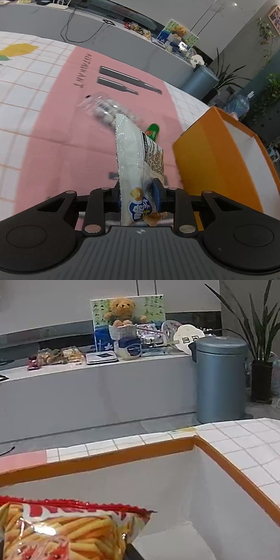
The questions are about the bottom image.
The 3D distance between the TV bench at (28, 390) and the blue bin at (222, 376) comes to 0.87 meters.
From the lens, the blue bin at (222, 376) is about 1.49 meters away.
Comparing point (257, 288) and the TV bench at (28, 390), the smaller distance from the camera belongs to the TV bench at (28, 390).
In this image, the depth of point (6, 437) is roughly 1.53 meters.
